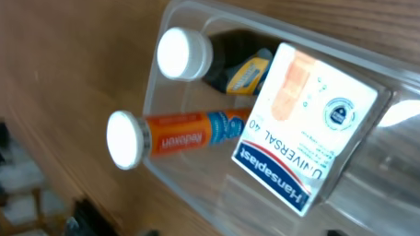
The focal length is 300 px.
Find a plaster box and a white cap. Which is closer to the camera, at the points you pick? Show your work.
Plaster box: at (306, 124), depth: about 21.0 cm
White cap: at (183, 52), depth: about 17.4 cm
Comparison: 17.4 < 21.0
Closer to the camera: white cap
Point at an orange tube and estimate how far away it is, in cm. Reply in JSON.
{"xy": [187, 132], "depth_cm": 20.7}
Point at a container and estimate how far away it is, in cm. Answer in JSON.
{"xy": [407, 92], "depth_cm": 20.9}
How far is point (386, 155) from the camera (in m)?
0.222
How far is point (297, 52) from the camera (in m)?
0.210
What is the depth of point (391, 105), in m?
0.216
